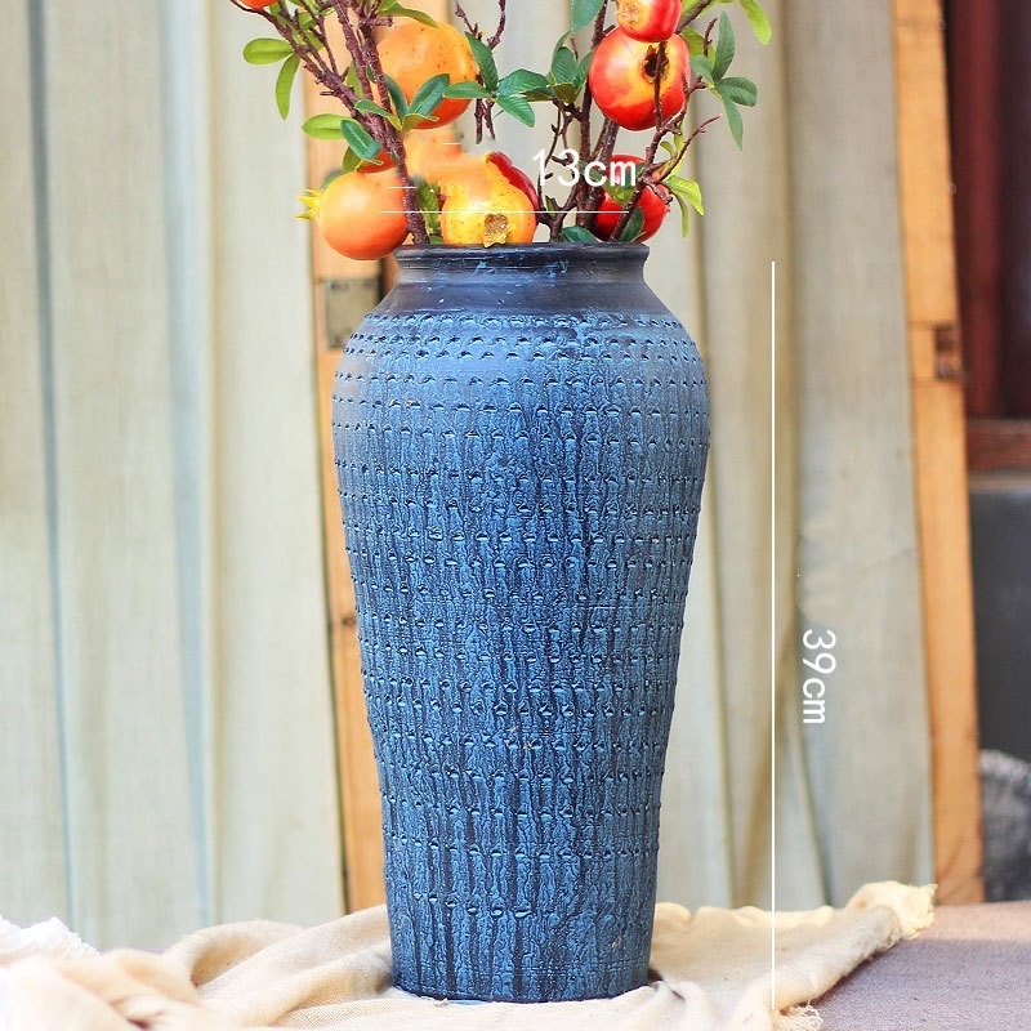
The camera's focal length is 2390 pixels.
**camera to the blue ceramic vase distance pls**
roughly 4.0 feet

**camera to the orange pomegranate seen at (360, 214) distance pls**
roughly 4.1 feet

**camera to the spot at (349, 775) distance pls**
roughly 5.2 feet

